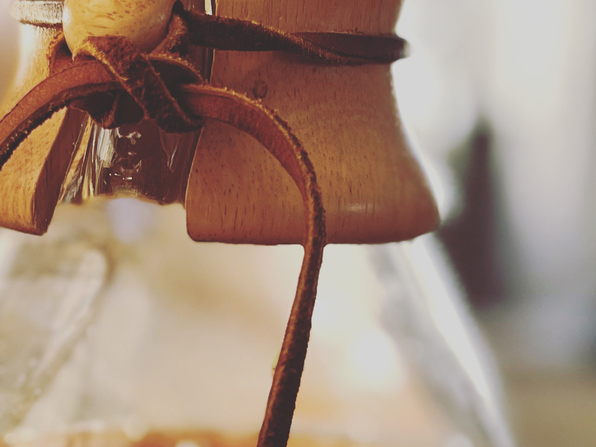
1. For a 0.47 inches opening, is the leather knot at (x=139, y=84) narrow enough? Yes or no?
No.
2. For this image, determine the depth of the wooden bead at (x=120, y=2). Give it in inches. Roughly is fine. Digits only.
10
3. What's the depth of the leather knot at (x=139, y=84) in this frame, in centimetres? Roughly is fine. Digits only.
27
